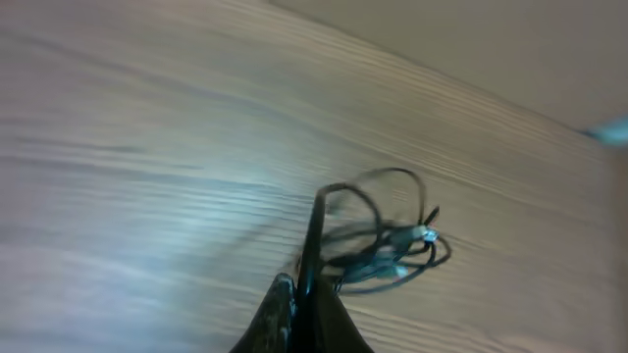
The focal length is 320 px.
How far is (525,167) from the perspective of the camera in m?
0.520

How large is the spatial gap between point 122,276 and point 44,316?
71 millimetres

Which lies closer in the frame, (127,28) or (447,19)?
(127,28)

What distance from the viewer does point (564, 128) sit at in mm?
567

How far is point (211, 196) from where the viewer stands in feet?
1.207

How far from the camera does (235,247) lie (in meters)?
0.364

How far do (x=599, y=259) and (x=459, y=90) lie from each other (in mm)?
364

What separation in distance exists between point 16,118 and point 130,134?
0.356 ft

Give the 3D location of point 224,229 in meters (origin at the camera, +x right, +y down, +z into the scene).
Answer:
(-0.100, 0.063, 0.364)

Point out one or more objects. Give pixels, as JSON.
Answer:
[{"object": "cables", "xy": [387, 244]}]

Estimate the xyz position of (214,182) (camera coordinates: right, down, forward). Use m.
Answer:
(-0.113, 0.009, 0.372)

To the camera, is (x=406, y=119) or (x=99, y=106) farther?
(x=406, y=119)

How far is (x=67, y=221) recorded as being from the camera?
0.322 metres

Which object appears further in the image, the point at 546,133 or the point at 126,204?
the point at 546,133

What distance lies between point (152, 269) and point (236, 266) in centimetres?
8.7

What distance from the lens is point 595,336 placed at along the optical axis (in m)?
0.486

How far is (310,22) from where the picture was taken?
0.459 meters

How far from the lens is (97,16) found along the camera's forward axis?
0.373 metres
